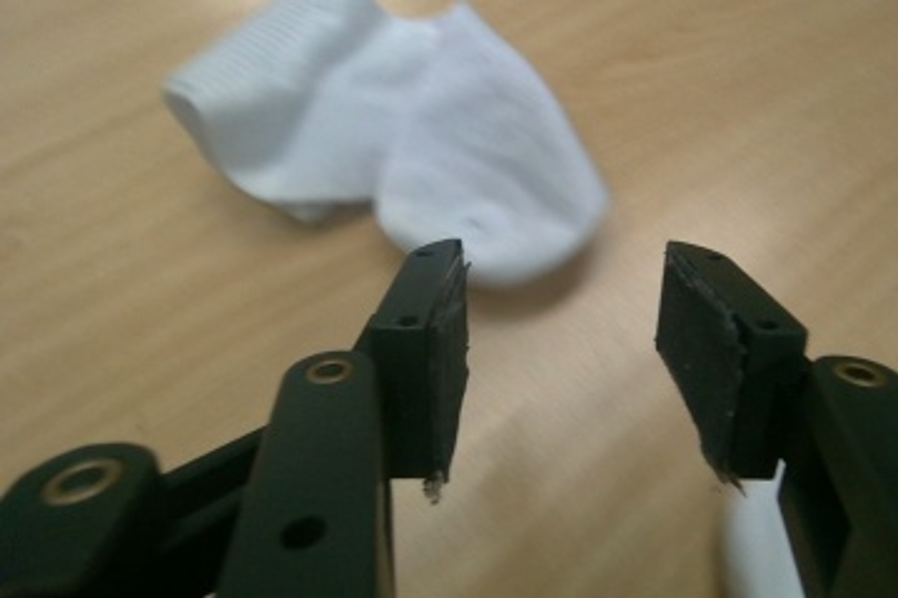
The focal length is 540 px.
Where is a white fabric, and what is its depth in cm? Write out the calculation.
Pixel: (350, 105)
Opposite edges: (210, 50), (604, 192)
Size in pixels = √((604 - 210)² + (192 - 50)²) = 419 px
Actual size ≈ 13.4 cm
Distance = focal length · actual size / size in pixels = 540 · 13.4 / 419 = 17.3 cm
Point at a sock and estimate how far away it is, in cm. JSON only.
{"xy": [490, 178], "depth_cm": 18.4}
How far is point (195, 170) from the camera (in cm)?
20.0
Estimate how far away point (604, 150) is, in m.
0.200
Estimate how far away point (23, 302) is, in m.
0.178
